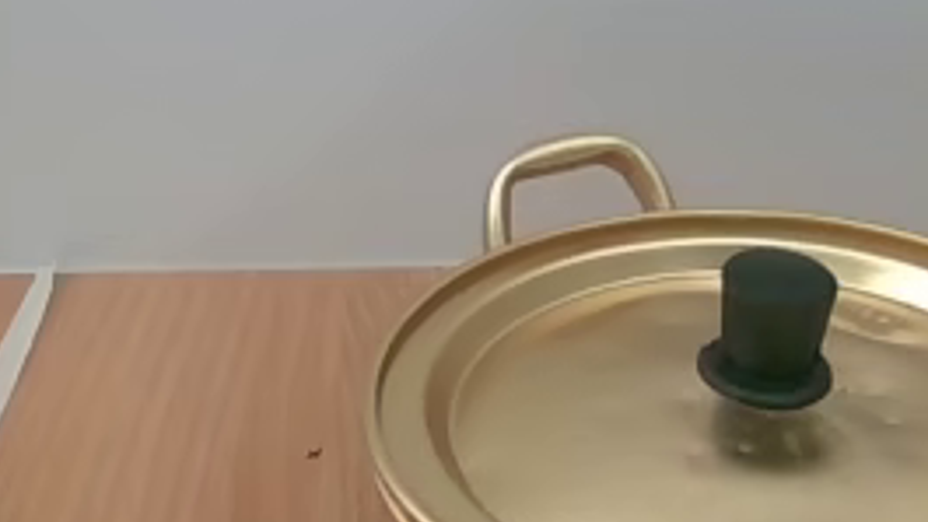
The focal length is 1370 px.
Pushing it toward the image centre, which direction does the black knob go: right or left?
Left.

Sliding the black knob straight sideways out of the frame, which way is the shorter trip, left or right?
Right.

